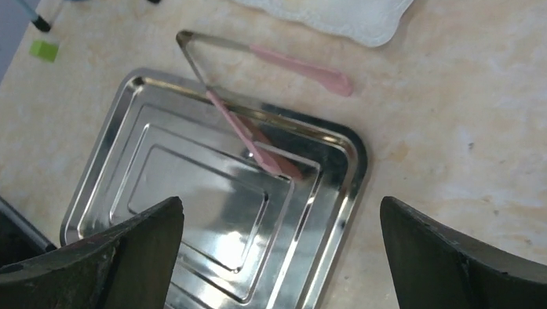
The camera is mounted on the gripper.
Of point (x=377, y=46) and point (x=179, y=134), which sits deeper in the scene?
=> point (x=179, y=134)
Work out how far point (x=352, y=67) is from the camera's viewpoint. Give it in centimeters. Number only.
=> 33.4
Tell me how far into the scene point (x=327, y=119) sits, measured from the camera. Give it in centimeters. Number only.
=> 33.3
